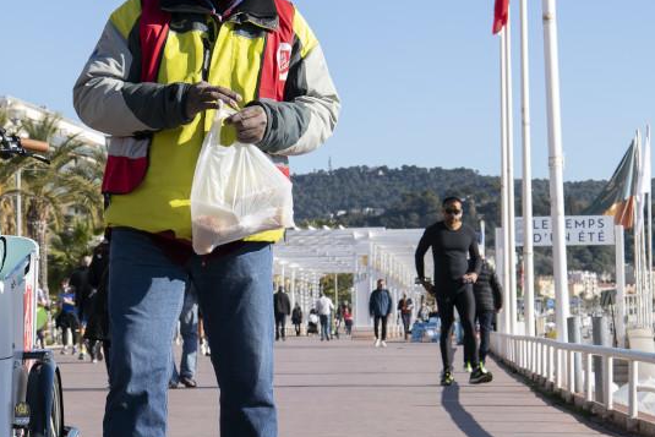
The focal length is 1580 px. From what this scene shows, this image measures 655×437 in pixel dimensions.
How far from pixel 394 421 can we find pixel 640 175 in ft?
153

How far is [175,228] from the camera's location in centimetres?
506

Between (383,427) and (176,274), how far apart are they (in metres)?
6.85

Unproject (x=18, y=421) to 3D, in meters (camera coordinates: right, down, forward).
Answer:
(-1.06, 0.70, 5.39)

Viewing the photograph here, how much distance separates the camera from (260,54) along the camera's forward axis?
17.3 ft

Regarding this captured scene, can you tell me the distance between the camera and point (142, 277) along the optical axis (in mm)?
5132

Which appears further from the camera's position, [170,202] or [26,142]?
[26,142]

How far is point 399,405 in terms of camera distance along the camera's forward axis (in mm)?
14494

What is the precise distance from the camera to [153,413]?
200 inches

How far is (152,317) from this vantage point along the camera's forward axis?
511cm

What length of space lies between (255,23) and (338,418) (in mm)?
8049

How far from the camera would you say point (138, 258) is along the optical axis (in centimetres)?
514

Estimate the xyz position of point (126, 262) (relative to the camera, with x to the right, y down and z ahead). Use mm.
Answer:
(-657, 144, 5153)

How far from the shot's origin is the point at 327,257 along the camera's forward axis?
256 ft

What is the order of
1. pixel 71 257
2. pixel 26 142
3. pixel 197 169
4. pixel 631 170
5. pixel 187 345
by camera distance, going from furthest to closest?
1. pixel 71 257
2. pixel 631 170
3. pixel 187 345
4. pixel 26 142
5. pixel 197 169

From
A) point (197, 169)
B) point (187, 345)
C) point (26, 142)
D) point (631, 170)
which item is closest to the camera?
point (197, 169)

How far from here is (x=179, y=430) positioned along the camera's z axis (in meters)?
11.6

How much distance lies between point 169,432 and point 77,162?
45.7 m

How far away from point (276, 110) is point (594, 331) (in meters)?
13.6

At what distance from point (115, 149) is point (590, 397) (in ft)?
32.3

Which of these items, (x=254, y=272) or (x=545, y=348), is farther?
(x=545, y=348)

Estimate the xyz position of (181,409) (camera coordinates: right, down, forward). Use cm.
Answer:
(-129, 170, 1401)

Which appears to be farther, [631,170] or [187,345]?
[631,170]
